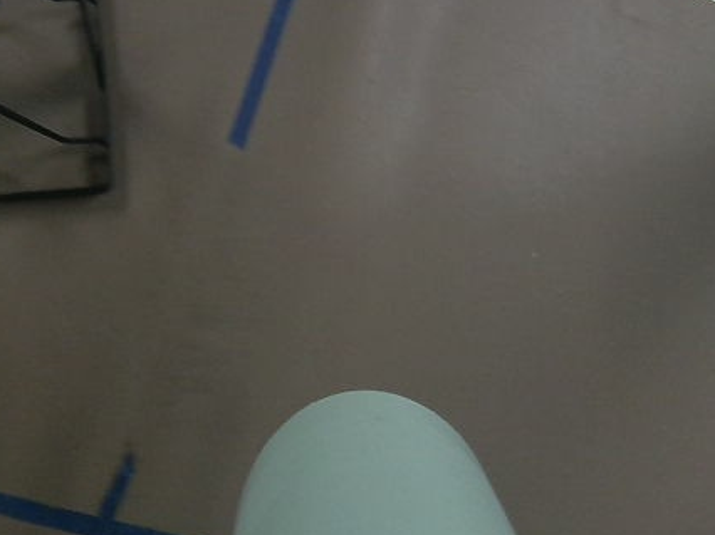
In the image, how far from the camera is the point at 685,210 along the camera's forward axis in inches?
20.00

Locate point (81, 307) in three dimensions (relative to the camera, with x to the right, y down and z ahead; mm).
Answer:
(-137, 20, 384)

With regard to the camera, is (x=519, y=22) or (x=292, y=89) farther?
(x=519, y=22)

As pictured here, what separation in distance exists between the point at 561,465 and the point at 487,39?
0.257 metres

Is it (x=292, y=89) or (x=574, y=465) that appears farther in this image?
(x=574, y=465)

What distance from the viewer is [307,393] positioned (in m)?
0.417

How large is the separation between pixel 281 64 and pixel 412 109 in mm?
81

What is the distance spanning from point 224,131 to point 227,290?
0.086m

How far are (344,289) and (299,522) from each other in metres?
0.286

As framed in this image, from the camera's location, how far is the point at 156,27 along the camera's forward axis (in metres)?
0.410

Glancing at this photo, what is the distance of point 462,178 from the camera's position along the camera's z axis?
45.9 centimetres

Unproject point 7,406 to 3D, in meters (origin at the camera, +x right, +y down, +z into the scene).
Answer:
(-0.166, 0.066, 0.370)

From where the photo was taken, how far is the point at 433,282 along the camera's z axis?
44.7 cm

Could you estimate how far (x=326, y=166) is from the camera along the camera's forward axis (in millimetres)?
433

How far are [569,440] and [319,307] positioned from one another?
0.553 feet

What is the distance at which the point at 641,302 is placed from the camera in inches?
19.31

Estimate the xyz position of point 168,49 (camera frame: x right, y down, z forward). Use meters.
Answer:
(-0.101, -0.117, 0.411)

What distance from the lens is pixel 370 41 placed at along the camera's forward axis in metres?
0.449

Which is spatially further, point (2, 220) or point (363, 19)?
point (363, 19)

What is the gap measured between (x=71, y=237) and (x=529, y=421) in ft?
0.893

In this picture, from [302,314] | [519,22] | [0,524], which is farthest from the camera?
[519,22]

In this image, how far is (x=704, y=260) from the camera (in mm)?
509

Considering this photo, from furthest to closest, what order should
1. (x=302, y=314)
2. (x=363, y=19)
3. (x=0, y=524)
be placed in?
(x=363, y=19)
(x=302, y=314)
(x=0, y=524)
